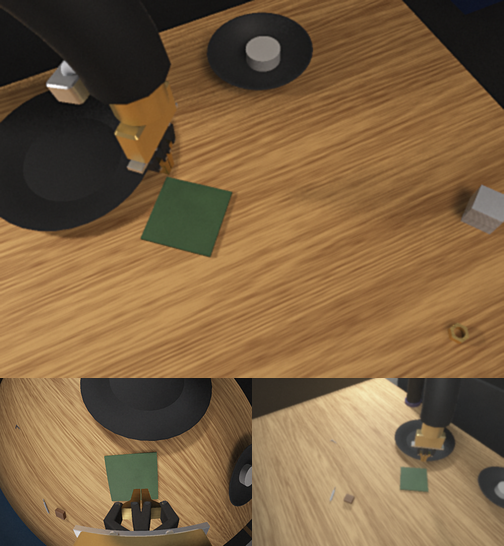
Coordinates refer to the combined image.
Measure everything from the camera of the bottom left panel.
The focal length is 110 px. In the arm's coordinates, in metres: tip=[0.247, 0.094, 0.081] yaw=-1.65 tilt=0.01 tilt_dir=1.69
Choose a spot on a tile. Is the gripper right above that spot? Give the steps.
Tile: at (132, 474)
Spot straight below the gripper: (140, 470)
Gap right in the picture ≈ -0.016 m
Gap up in the picture ≈ -0.008 m
Picture right, in the arm's axes = (cos(yaw), sin(yaw)) = (cos(-1.65), sin(-1.65)) = (-0.079, -0.997)
Picture up, in the arm's axes = (-sin(yaw), cos(yaw)) = (0.997, -0.079)
Move = gap right * picture right + gap up * picture up = -0.016 * (-0.079, -0.997) + (-0.008) * (0.997, -0.079) = (-0.007, 0.017) m
New position = tip + move = (0.247, 0.094) + (-0.007, 0.017) = (0.240, 0.111) m
Distance to move = sqrt((-0.007)^2 + 0.017^2) = 0.018 m
Lined up (within 0.02 m)? 0.018 < 0.02, so yes
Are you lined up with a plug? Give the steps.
Plug: at (46, 506)
Spot straight below the gripper: (140, 470)
Gap right in the picture ≈ -0.285 m
Gap up in the picture ≈ -0.121 m
Picture right, in the arm's axes = (cos(yaw), sin(yaw)) = (cos(-1.65), sin(-1.65)) = (-0.079, -0.997)
Picture up, in the arm's axes = (-sin(yaw), cos(yaw)) = (0.997, -0.079)
Move = gap right * picture right + gap up * picture up = -0.285 * (-0.079, -0.997) + (-0.121) * (0.997, -0.079) = (-0.098, 0.294) m
New position = tip + move = (0.247, 0.094) + (-0.098, 0.294) = (0.149, 0.388) m
Distance to move = sqrt((-0.098)^2 + 0.294^2) = 0.310 m
Lined up (within 0.02 m)? 0.310 >= 0.02, so no
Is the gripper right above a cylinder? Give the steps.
Cylinder: at (247, 474)
Spot straight below the gripper: (140, 470)
Gap right in the picture ≈ 0.266 m
Gap up in the picture ≈ -0.022 m
Picture right, in the arm's axes = (cos(yaw), sin(yaw)) = (cos(-1.65), sin(-1.65)) = (-0.079, -0.997)
Picture up, in the arm's axes = (-sin(yaw), cos(yaw)) = (0.997, -0.079)
Move = gap right * picture right + gap up * picture up = 0.266 * (-0.079, -0.997) + (-0.022) * (0.997, -0.079) = (-0.043, -0.263) m
New position = tip + move = (0.247, 0.094) + (-0.043, -0.263) = (0.204, -0.169) m
Distance to move = sqrt((-0.043)^2 + (-0.263)^2) = 0.266 m
Lined up (within 0.02 m)? 0.266 >= 0.02, so no
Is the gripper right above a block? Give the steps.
Block: at (60, 513)
Spot straight below the gripper: (140, 470)
Gap right in the picture ≈ -0.219 m
Gap up in the picture ≈ -0.126 m
Picture right, in the arm's axes = (cos(yaw), sin(yaw)) = (cos(-1.65), sin(-1.65)) = (-0.079, -0.997)
Picture up, in the arm's axes = (-sin(yaw), cos(yaw)) = (0.997, -0.079)
Move = gap right * picture right + gap up * picture up = -0.219 * (-0.079, -0.997) + (-0.126) * (0.997, -0.079) = (-0.108, 0.228) m
New position = tip + move = (0.247, 0.094) + (-0.108, 0.228) = (0.139, 0.322) m
Distance to move = sqrt((-0.108)^2 + 0.228^2) = 0.252 m
Lined up (within 0.02 m)? 0.252 >= 0.02, so no
